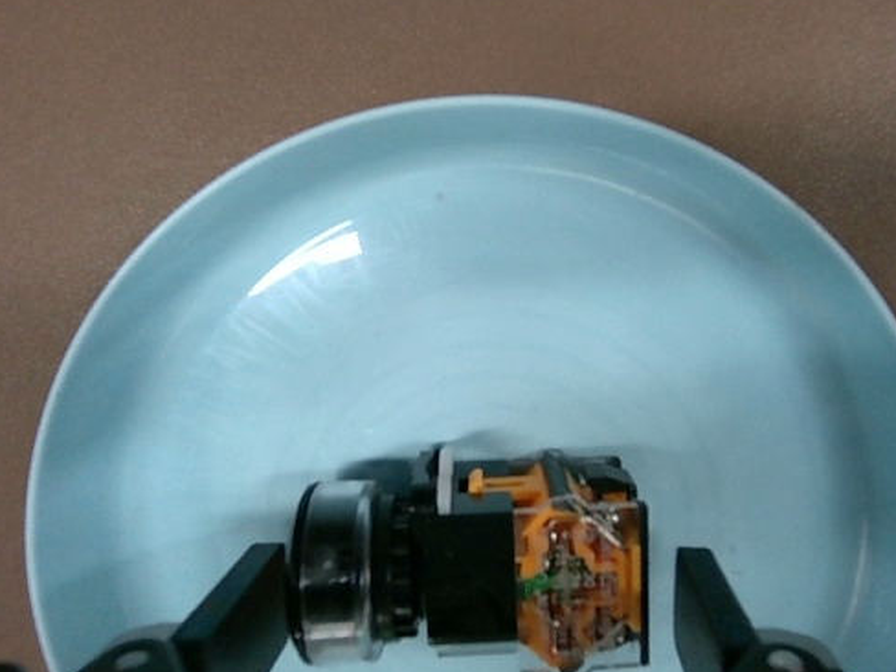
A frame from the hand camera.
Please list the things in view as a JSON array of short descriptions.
["light blue plate", "black, silver and orange device with a clear section", "black gripper fingers", "brown surface"]
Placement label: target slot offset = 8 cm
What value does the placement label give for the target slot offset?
The placement label gives a target slot offset of 8 cm.
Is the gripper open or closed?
The gripper is open.
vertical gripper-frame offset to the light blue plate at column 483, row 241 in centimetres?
8.0cm up
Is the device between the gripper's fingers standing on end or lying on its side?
Lying on its side
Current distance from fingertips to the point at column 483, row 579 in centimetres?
Approx. 3.7cm
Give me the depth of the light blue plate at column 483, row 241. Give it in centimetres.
Approx. 14.5cm
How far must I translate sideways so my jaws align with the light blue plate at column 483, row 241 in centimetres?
0.2cm right
